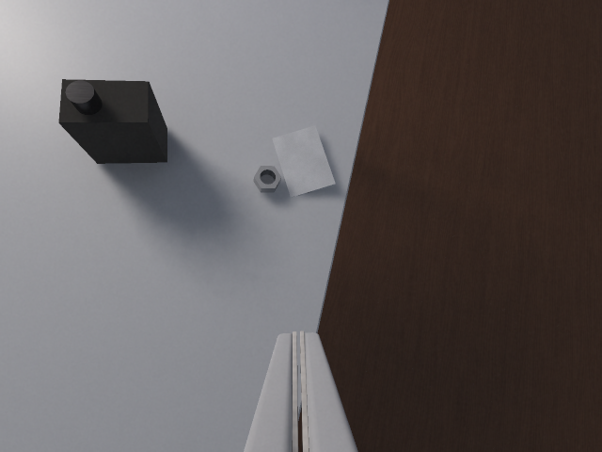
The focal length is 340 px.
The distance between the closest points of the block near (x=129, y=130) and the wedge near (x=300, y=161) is 11cm.
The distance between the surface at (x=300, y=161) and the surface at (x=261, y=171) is 5cm.
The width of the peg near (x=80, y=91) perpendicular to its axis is 2cm.
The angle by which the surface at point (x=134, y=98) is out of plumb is 90 deg.
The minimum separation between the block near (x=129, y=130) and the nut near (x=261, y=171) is 9cm.
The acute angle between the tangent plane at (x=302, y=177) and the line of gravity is 78 deg.
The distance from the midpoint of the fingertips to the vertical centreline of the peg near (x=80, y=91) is 23cm.
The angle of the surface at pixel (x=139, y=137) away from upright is 0 deg.
